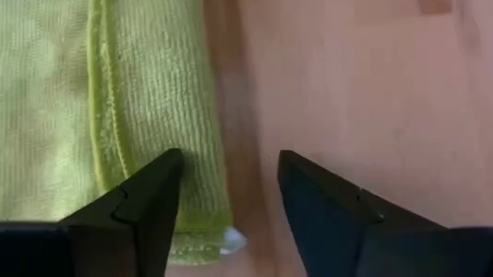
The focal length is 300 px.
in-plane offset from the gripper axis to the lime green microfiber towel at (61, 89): left 6.6 centimetres, up 2.5 centimetres
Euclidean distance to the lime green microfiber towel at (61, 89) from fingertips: 7.1 centimetres
